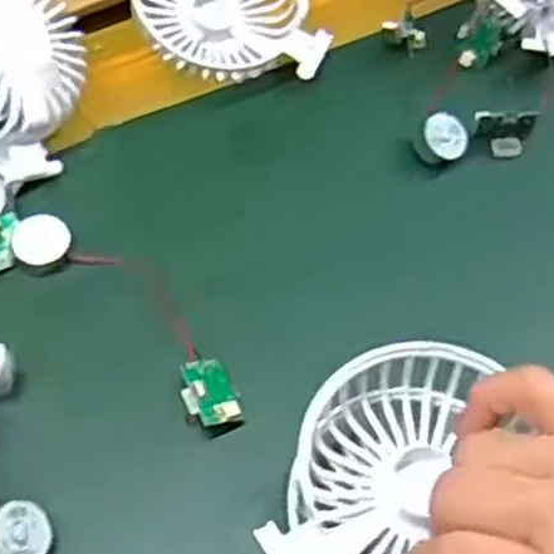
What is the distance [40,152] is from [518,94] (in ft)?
0.827

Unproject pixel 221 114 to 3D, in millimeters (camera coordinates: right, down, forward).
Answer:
(-29, -85, 458)

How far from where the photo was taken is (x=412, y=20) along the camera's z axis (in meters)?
0.475

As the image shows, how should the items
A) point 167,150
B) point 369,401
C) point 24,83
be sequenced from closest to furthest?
point 369,401
point 24,83
point 167,150

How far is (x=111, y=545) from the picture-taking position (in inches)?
15.62

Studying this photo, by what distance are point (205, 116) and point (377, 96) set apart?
9.5 cm

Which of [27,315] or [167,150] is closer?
[27,315]

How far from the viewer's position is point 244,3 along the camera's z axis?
47.3cm

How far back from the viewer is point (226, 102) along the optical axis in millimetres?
458

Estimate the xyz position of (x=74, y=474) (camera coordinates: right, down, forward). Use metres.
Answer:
(-0.091, 0.088, 0.401)

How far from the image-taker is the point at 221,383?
14.32 inches

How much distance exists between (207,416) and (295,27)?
22.1cm

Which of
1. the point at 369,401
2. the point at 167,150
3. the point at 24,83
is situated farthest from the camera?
the point at 167,150

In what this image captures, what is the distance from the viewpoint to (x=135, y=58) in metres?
0.467

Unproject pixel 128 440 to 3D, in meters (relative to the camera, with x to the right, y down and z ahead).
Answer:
(-0.068, 0.074, 0.407)

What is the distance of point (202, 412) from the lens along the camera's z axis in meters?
0.355

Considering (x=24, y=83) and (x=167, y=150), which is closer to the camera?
(x=24, y=83)

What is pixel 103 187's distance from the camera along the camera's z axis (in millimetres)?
442

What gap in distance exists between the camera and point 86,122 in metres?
0.445

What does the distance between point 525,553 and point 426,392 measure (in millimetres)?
97

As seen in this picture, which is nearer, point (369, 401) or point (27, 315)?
point (369, 401)

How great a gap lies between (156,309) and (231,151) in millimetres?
100

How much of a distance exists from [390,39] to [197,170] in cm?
12.8
